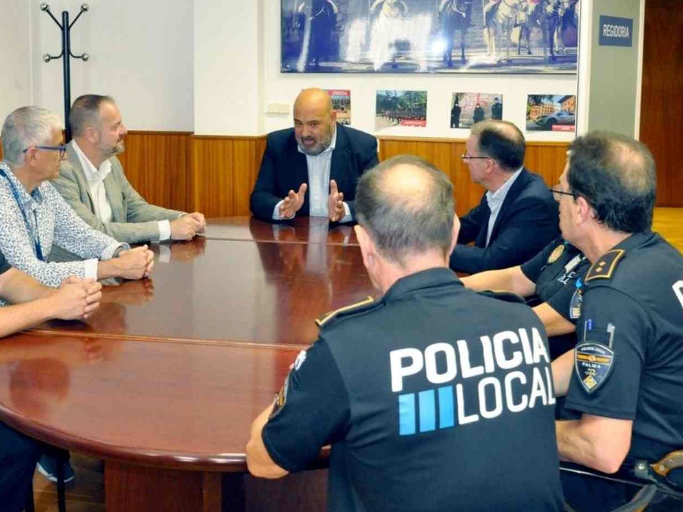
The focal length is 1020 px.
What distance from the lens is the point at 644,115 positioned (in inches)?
459

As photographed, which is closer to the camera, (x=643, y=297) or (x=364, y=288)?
(x=643, y=297)

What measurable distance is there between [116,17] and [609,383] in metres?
5.72

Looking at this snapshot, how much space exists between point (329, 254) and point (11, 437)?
156 cm

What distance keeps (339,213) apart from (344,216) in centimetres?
5

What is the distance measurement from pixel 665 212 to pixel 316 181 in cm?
735

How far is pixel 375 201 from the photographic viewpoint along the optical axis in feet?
5.74

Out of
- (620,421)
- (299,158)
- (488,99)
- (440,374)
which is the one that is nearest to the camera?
(440,374)

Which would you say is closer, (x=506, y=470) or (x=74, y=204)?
(x=506, y=470)

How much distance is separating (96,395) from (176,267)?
1483 mm

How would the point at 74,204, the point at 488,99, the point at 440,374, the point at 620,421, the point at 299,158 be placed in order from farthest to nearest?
the point at 488,99, the point at 299,158, the point at 74,204, the point at 620,421, the point at 440,374

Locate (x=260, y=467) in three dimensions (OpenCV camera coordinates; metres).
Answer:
(-0.14, 0.37, 1.75)

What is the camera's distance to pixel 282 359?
2.49 metres

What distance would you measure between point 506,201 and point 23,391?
219cm

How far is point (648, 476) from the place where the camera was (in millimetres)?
2197

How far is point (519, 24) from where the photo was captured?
6546 mm

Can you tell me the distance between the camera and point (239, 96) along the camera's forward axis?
6671mm

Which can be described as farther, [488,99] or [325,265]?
[488,99]

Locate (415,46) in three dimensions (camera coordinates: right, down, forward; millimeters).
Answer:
(480, -1364, 6648)

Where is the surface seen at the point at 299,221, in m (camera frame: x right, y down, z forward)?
(-0.20, -0.16, 4.77)

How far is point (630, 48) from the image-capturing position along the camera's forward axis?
260 inches

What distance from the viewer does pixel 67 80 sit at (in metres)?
6.85

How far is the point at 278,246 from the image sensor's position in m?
4.08
